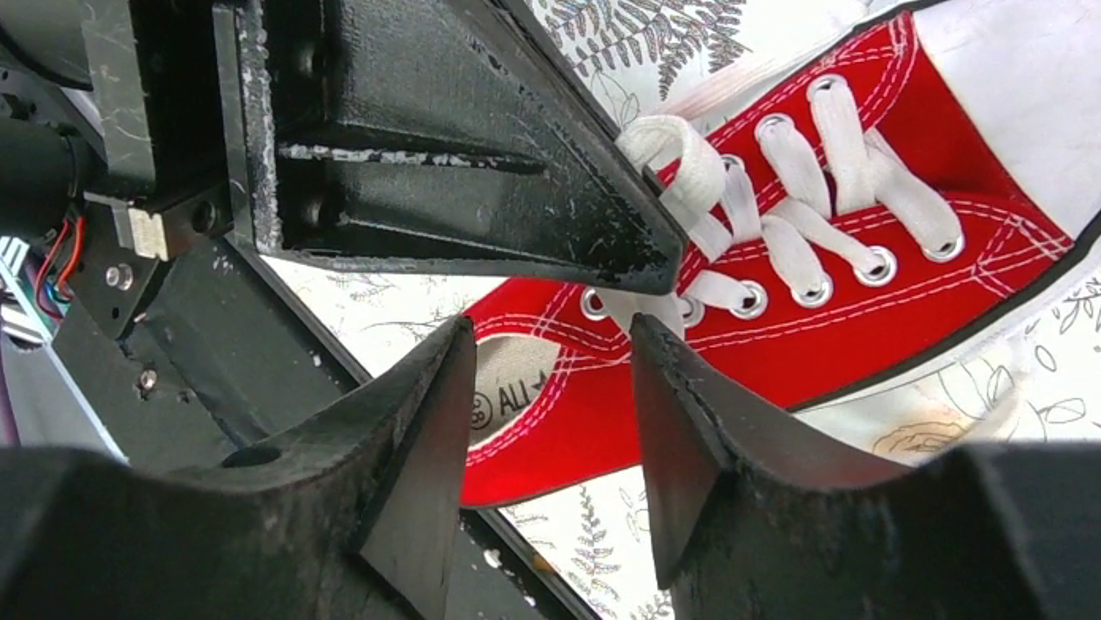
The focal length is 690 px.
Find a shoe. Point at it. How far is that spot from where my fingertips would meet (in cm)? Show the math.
Where the fingertips would meet: at (550, 331), depth ≈ 14.9 cm
Shoe: at (914, 191), depth ≈ 16.2 cm
Ahead = object depth − fingertip depth = 16.2 − 14.9 = 1.3 cm
Right of the fingertips ≈ 8.7 cm
Down from the fingertips ≈ -3.2 cm
Total distance = √(ahead² + right² + down²) = √(1.3² + 8.7² + (-3.2)²) = 9.4 cm
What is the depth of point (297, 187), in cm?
13.2
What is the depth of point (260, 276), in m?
0.321
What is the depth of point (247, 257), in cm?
32.6
